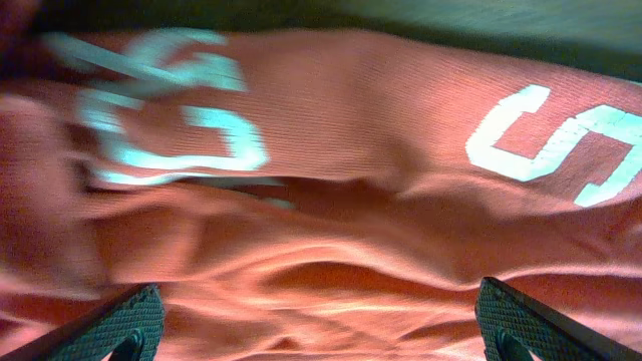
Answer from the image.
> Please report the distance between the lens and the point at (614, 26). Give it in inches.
The camera is 3.4 in from the point at (614, 26).
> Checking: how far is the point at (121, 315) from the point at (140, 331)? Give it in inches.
Roughly 0.4 in in a straight line.
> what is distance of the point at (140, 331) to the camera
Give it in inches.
Approximately 3.3 in.
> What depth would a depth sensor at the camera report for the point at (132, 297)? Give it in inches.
The point at (132, 297) sits about 3.2 in away.
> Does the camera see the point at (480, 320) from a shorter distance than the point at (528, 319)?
No.
